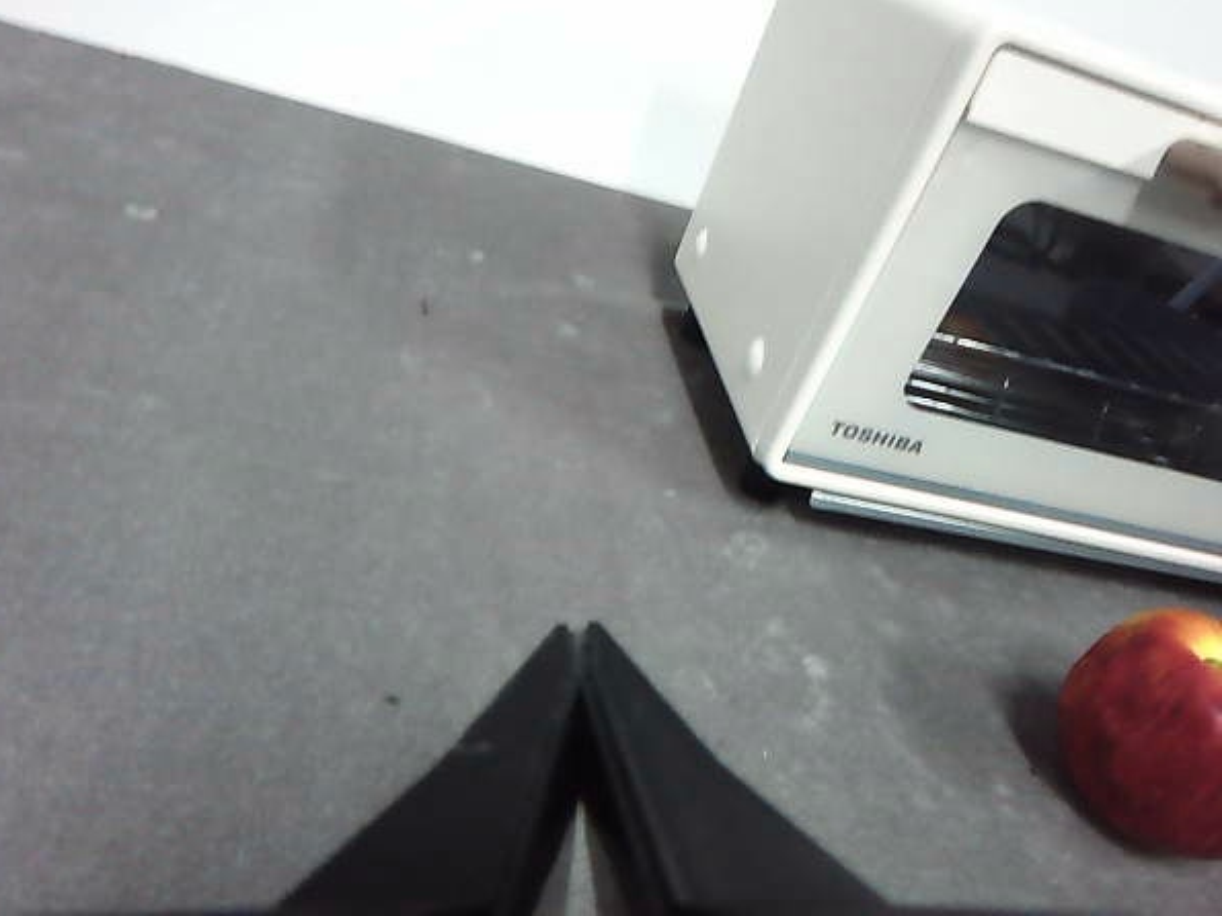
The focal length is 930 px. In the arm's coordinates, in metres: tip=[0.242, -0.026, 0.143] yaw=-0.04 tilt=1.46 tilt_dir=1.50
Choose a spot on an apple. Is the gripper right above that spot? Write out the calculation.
Apple: pixel (1153, 728)
Where the gripper would land: below the picture
Gap right in the picture ~ 0.202 m
Gap up in the picture ~ 0.116 m
Picture right, in the arm's axes = (cos(yaw), sin(yaw)) = (cos(-0.04), sin(-0.04)) = (0.999, -0.040)
Picture up, in the arm's axes = (-sin(yaw), cos(yaw)) = (0.040, 0.999)
Move = gap right * picture right + gap up * picture up = 0.202 * (0.999, -0.040) + 0.116 * (0.040, 0.999) = (0.206, 0.108) m
Goal = tip + move = (0.242, -0.026) + (0.206, 0.108) = (0.448, 0.082) m
Length of the move = sqrt(0.206**2 + 0.108**2) = 0.233 m
Lined up (within 0.02 m)? 0.233 >= 0.02, so no
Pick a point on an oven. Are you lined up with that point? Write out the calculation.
Oven: pixel (974, 257)
Where the gripper would land: below the picture
Gap right in the picture ~ 0.138 m
Gap up in the picture ~ 0.227 m
Picture right, in the arm's axes = (cos(yaw), sin(yaw)) = (cos(-0.04), sin(-0.04)) = (0.999, -0.040)
Picture up, in the arm's axes = (-sin(yaw), cos(yaw)) = (0.040, 0.999)
Move = gap right * picture right + gap up * picture up = 0.138 * (0.999, -0.040) + 0.227 * (0.040, 0.999) = (0.147, 0.221) m
Goal = tip + move = (0.242, -0.026) + (0.147, 0.221) = (0.389, 0.195) m
Length of the move = sqrt(0.147**2 + 0.221**2) = 0.265 m
Lined up (within 0.02 m)? 0.265 >= 0.02, so no
